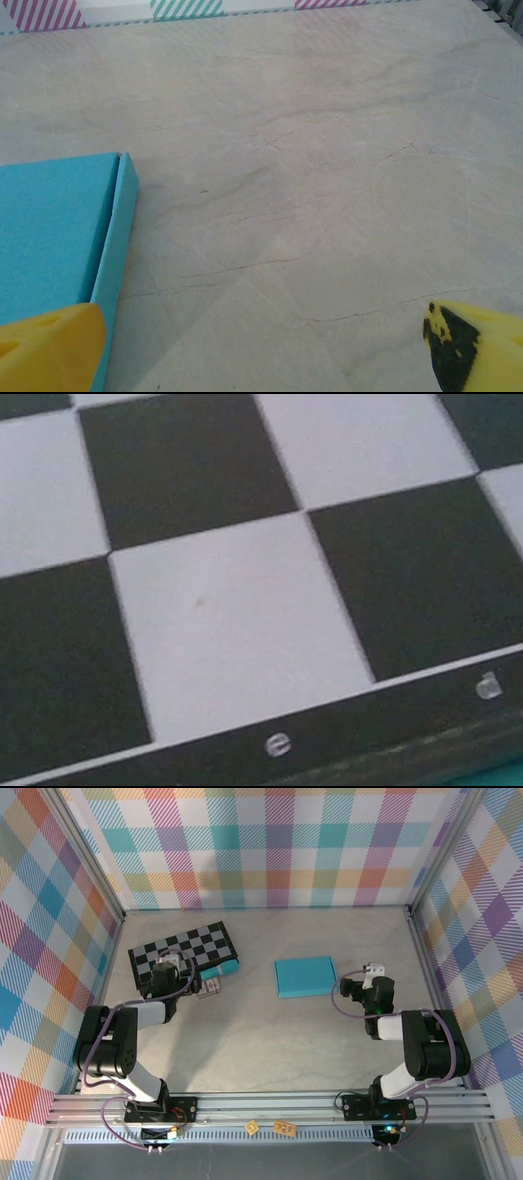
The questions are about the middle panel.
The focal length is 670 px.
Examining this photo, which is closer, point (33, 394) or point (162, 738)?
point (162, 738)

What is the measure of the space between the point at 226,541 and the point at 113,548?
2.2 centimetres

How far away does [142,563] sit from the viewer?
0.424 feet

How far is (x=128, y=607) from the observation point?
124 millimetres

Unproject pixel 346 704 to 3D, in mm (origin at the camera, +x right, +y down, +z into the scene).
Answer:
(15, 20, 115)

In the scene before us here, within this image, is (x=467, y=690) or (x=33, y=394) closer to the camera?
(x=467, y=690)

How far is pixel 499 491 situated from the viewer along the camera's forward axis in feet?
0.468

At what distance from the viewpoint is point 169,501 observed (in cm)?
13.7

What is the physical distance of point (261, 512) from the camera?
0.450 feet

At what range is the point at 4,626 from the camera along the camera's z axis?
0.121 m

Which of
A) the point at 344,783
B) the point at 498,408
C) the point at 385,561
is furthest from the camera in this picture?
the point at 498,408

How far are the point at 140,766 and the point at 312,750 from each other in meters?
0.029

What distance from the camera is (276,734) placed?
112mm

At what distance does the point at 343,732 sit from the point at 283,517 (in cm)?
4.6

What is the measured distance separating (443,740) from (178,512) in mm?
67

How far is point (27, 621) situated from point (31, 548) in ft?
0.053

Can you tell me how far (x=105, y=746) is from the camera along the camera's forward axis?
11.0cm

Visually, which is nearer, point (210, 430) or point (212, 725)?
point (212, 725)

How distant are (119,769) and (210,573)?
41 millimetres

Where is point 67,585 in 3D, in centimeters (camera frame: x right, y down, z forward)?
(-3.6, -0.1, 12.6)

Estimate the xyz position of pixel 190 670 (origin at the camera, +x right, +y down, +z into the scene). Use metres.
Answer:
(-0.013, 0.014, 0.118)

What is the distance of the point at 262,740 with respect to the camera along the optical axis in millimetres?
111

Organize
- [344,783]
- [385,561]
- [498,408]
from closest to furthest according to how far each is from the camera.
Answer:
[344,783] → [385,561] → [498,408]
